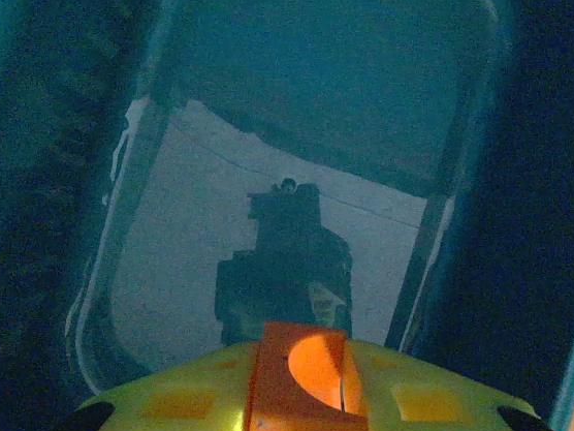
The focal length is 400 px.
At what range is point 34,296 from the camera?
13.8 cm

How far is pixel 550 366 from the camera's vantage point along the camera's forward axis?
10.0 cm

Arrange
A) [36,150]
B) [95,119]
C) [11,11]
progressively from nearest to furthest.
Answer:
[11,11], [36,150], [95,119]

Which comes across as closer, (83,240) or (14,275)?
(14,275)

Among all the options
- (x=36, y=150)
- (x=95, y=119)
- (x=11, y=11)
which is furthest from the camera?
(x=95, y=119)

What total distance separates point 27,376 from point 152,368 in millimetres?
41

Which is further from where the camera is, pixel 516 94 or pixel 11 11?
pixel 516 94

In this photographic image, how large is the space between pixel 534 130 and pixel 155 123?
0.446 feet

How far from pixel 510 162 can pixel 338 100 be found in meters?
0.07

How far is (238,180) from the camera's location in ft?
0.51

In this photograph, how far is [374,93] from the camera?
15.7 cm

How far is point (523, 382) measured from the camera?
0.11m

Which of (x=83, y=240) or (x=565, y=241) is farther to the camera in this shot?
(x=83, y=240)

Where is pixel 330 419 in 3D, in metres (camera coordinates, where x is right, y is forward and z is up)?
(0.007, 0.068, -0.034)

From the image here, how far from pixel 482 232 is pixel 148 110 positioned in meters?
0.13

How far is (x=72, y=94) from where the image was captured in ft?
0.43

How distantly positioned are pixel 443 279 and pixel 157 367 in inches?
4.59

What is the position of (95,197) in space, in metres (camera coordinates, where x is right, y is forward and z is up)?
(-0.072, 0.152, 0.007)

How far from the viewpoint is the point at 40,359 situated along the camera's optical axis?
14.7 centimetres

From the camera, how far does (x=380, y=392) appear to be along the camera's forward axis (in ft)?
0.22

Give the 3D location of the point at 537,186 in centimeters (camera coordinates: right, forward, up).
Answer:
(7.8, 12.3, 0.9)

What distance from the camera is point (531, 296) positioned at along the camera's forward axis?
113mm
